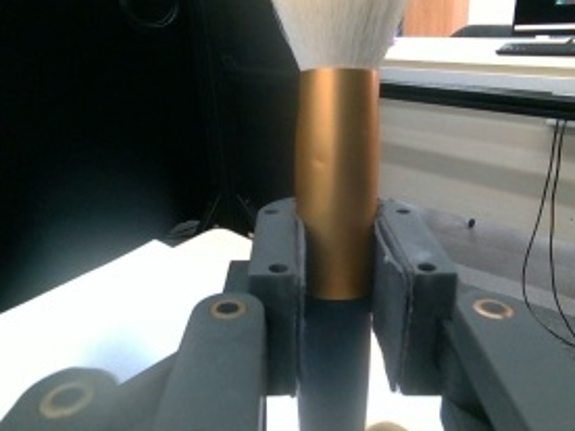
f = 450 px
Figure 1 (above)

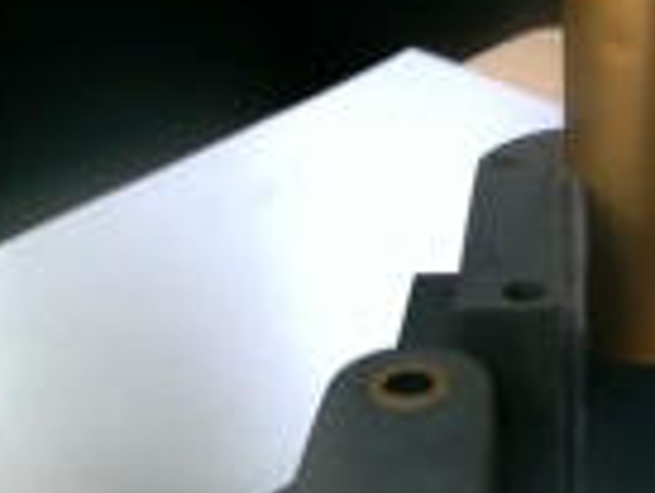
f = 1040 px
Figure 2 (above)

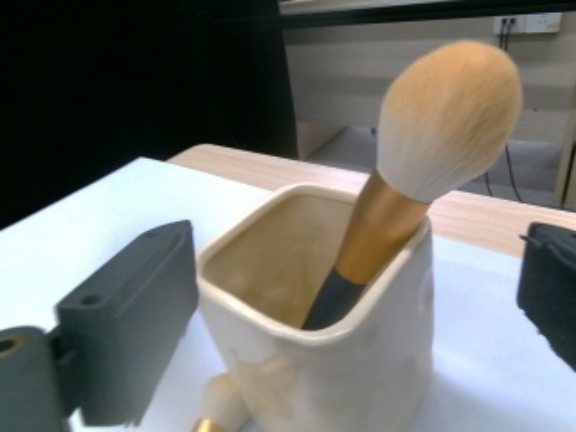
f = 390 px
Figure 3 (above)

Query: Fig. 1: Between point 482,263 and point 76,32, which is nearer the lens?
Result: Point 76,32.
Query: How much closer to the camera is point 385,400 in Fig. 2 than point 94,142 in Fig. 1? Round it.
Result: 1.3m.
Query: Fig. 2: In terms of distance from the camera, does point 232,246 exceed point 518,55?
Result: Nope.
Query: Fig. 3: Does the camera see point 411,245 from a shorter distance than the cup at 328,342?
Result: Nope.
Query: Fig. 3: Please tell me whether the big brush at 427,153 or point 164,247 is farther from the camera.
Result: The big brush at 427,153.
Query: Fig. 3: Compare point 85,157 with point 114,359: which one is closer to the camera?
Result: Point 114,359.
